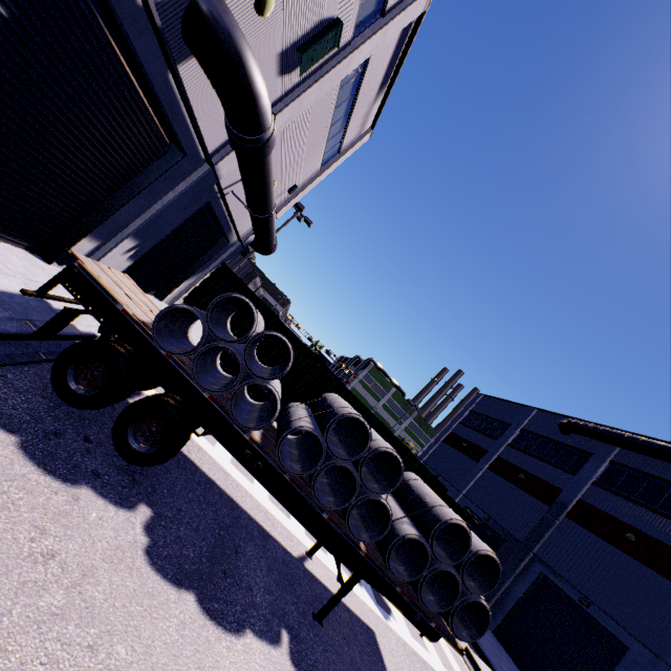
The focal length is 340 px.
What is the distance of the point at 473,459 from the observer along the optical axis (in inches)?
1213

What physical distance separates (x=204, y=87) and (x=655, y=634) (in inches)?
1012

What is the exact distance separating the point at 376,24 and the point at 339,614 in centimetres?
1643

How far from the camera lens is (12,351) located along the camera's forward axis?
501 centimetres

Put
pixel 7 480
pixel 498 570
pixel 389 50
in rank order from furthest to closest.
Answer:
pixel 389 50 → pixel 498 570 → pixel 7 480

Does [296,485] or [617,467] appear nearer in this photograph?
[296,485]

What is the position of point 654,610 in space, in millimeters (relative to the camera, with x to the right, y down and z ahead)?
(14192, 12234, 14914)

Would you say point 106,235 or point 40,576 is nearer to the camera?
point 40,576

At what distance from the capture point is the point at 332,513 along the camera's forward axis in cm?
624

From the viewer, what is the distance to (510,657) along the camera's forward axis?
1716 centimetres

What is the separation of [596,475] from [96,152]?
28.9 metres

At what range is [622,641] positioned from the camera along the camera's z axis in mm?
14914

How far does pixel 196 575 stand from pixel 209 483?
92.6 inches

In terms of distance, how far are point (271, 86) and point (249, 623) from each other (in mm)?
11950

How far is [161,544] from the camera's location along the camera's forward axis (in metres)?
4.54

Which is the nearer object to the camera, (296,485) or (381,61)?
(296,485)

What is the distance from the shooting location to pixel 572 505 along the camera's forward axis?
2105 cm

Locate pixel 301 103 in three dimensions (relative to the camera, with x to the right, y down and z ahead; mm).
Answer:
(-1105, -7533, 10883)

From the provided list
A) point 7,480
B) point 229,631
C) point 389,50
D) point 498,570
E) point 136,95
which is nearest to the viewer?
point 7,480

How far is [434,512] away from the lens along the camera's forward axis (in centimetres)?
658

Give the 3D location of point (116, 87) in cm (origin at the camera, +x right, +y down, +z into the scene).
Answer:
(-415, -471, 638)

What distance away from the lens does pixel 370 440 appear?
606 centimetres

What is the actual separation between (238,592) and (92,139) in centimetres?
881
